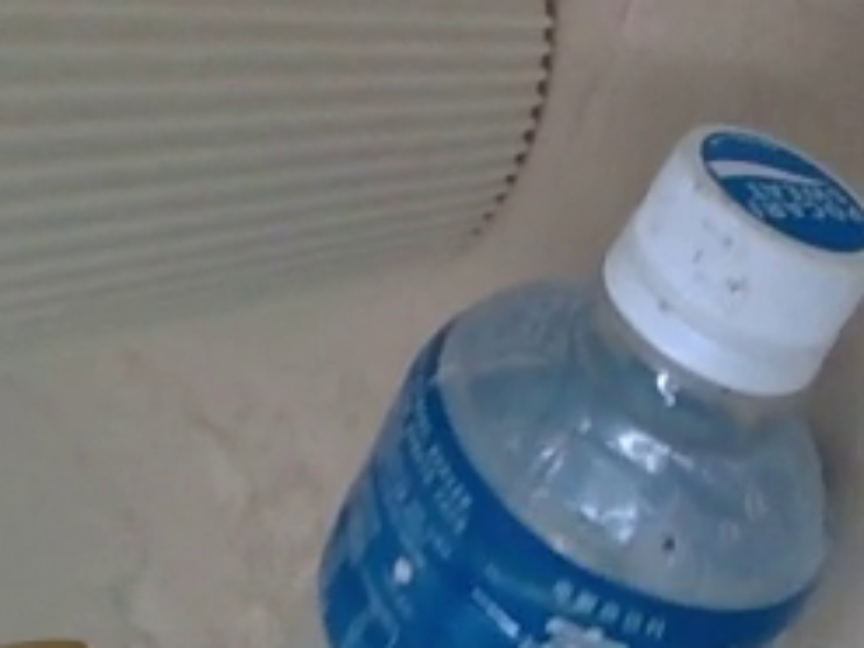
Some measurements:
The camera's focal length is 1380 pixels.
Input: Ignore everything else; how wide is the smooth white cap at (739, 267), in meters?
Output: 0.029 meters
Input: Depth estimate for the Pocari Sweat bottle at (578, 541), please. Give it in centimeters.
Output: 16.8 centimeters
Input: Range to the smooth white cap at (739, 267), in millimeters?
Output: 164 millimeters
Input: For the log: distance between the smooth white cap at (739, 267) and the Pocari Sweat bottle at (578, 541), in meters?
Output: 0.039 meters
